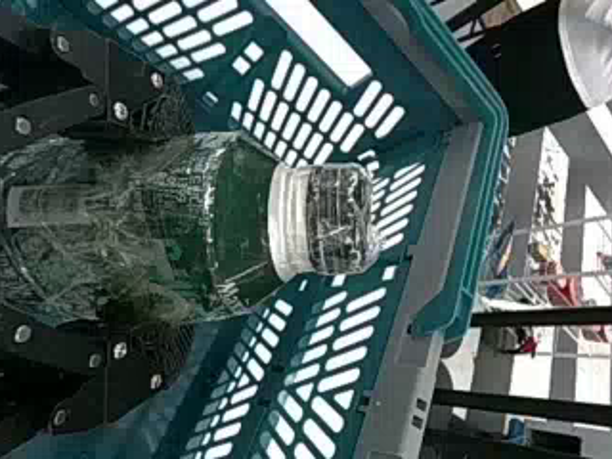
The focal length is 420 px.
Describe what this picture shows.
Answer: A gripper's dark jaws are around a clear-capped, greenish bottle inside a teal plastic basket, with a bright, cluttered room behind it.
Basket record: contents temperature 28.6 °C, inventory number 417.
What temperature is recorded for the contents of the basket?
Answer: The recorded contents temperature is 28.6 °C.
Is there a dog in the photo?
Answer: No, there isn't.
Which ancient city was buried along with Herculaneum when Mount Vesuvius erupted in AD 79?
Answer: Pompeii was buried in that eruption.
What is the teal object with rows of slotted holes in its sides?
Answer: It is a plastic basket.
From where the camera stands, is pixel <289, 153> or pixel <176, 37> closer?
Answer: Pixel <176, 37>.
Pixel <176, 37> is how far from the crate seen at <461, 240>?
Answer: 28.2 centimeters.
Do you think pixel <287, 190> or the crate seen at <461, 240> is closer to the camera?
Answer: Pixel <287, 190>.
